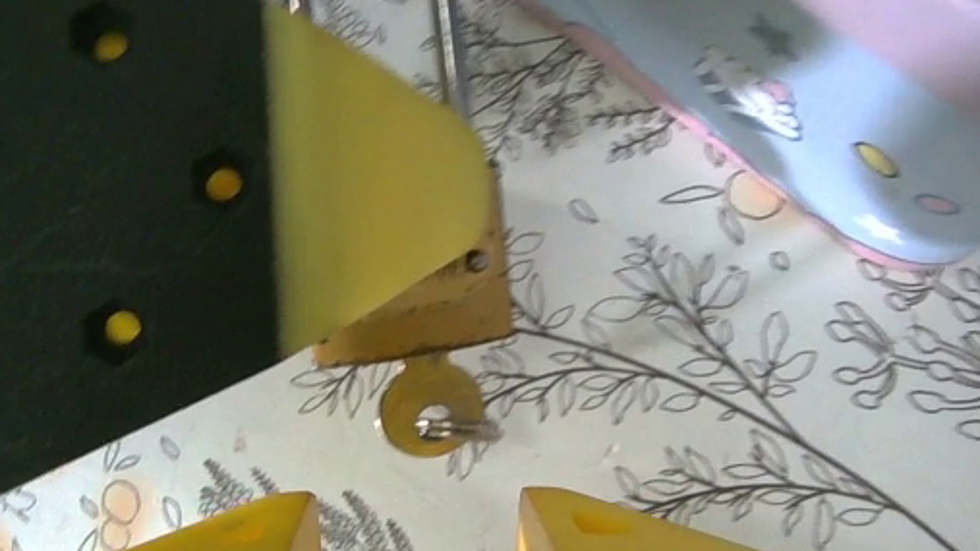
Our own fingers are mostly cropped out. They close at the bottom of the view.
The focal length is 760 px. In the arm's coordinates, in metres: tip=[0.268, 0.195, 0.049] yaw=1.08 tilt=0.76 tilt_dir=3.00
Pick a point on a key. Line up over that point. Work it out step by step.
Key: pixel (435, 410)
Going straight down, the gripper lands at: (485, 503)
Offset right in the image ≈ -0.006 m
Offset up in the image ≈ 0.016 m
Image right, in the arm's axes = (cos(yaw), sin(yaw)) = (cos(1.08), sin(1.08)) = (0.471, 0.882)
Image up, in the arm's axes = (-sin(yaw), cos(yaw)) = (-0.882, 0.471)
Move = offset right × image right + offset up × image up = -0.006 × (0.471, 0.882) + 0.016 × (-0.882, 0.471) = (-0.017, 0.002) m
Goal = tip + move = (0.268, 0.195) + (-0.017, 0.002) = (0.251, 0.197) m
Distance to move = √((-0.017)² + 0.002²) = 0.017 m
Lined up before the move (within 0.02 m)? 0.017 < 0.02, so yes
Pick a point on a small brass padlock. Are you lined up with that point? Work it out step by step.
Small brass padlock: pixel (435, 302)
Going straight down, the gripper lands at: (485, 503)
Offset right in the image ≈ 0.002 m
Offset up in the image ≈ 0.030 m
Image right, in the arm's axes = (cos(yaw), sin(yaw)) = (cos(1.08), sin(1.08)) = (0.471, 0.882)
Image up, in the arm's axes = (-sin(yaw), cos(yaw)) = (-0.882, 0.471)
Move = offset right × image right + offset up × image up = 0.002 × (0.471, 0.882) + 0.030 × (-0.882, 0.471) = (-0.026, 0.016) m
Goal = tip + move = (0.268, 0.195) + (-0.026, 0.016) = (0.242, 0.211) m
Distance to move = √((-0.026)² + 0.016²) = 0.031 m
Lined up (within 0.02 m)? 0.031 ≥ 0.02, so no
